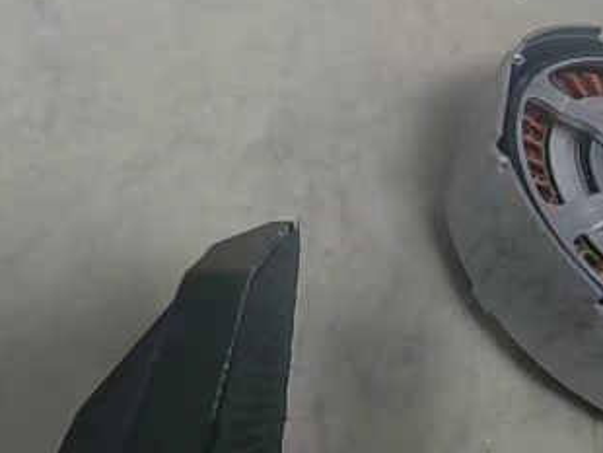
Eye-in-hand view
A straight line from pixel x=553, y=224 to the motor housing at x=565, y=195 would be 1 centimetre long.
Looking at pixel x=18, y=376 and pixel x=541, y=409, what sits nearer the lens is pixel x=18, y=376.
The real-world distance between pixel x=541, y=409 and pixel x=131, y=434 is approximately 9 centimetres.
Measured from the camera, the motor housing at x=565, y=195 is 14 centimetres away.
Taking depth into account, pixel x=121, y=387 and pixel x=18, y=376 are 5 centimetres apart.
